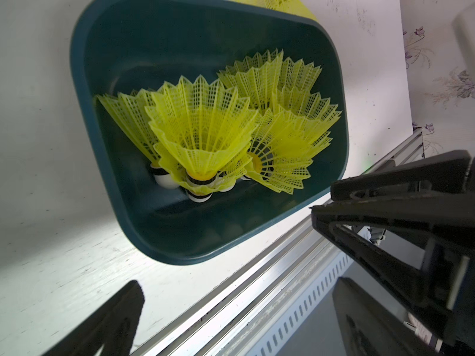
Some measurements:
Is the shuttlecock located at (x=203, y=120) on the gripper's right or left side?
Left
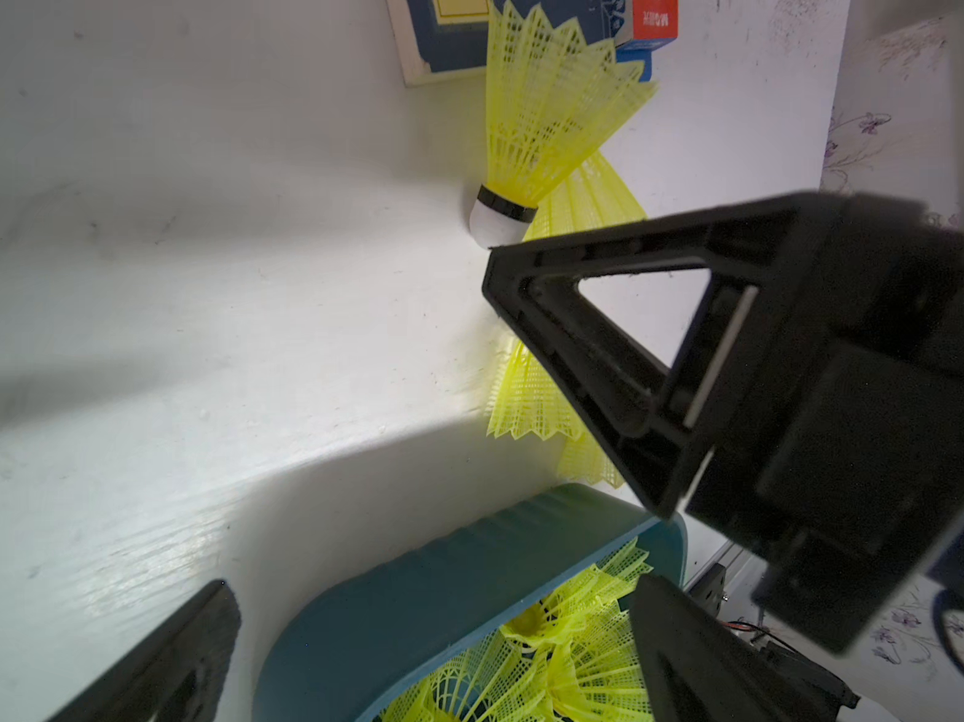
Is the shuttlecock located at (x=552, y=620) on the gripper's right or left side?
Right
